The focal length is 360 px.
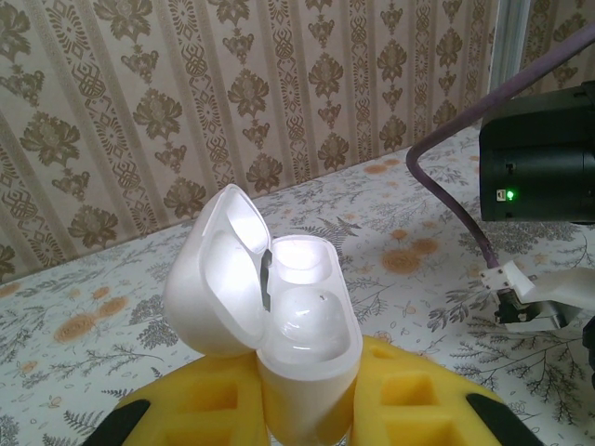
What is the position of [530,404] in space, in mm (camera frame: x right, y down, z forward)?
(166, 131, 258)

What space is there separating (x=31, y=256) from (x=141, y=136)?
241 millimetres

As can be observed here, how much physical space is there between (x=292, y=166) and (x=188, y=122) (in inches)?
7.78

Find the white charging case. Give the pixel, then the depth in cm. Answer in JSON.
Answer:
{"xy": [307, 321], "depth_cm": 7.6}

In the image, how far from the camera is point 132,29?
1.548 feet

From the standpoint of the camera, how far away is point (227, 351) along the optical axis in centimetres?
6.3

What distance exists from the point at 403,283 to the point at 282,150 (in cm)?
34.9

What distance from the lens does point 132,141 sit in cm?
52.6

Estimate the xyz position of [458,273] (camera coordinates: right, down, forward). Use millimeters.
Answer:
(169, 54, 386)

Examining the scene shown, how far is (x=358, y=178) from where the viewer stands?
622 millimetres

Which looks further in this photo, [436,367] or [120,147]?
[120,147]

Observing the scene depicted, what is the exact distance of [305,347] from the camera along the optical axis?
0.232ft

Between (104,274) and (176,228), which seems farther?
(176,228)

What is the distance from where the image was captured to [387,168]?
64.2cm

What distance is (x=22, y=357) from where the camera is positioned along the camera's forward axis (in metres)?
0.364

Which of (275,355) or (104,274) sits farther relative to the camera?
(104,274)

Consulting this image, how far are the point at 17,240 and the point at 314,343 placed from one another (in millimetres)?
597

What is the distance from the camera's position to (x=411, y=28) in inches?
25.82
